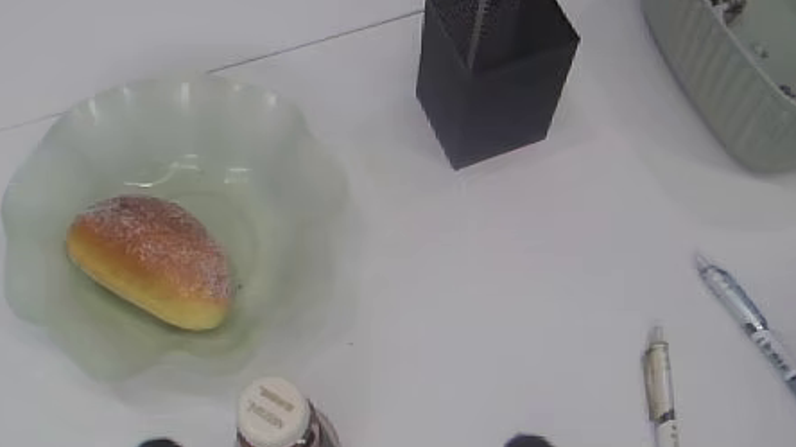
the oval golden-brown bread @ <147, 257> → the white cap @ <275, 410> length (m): 0.18
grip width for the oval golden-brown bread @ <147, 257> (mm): 67
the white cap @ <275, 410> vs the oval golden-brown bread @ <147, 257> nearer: white cap
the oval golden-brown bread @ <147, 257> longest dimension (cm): 11
